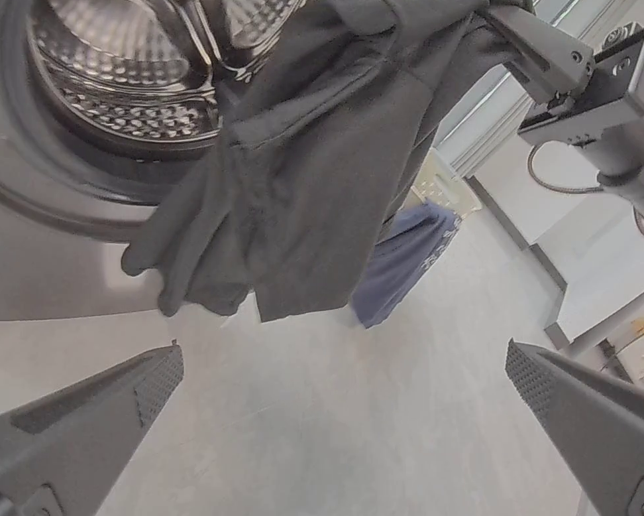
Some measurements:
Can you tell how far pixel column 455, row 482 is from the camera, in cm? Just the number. 75.7
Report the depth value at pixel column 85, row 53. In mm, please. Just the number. 392
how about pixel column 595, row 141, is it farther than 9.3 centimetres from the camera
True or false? True.
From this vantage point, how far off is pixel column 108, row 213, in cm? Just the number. 32.9
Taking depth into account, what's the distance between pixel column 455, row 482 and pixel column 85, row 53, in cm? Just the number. 113.7
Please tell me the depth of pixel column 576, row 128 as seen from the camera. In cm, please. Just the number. 15.0
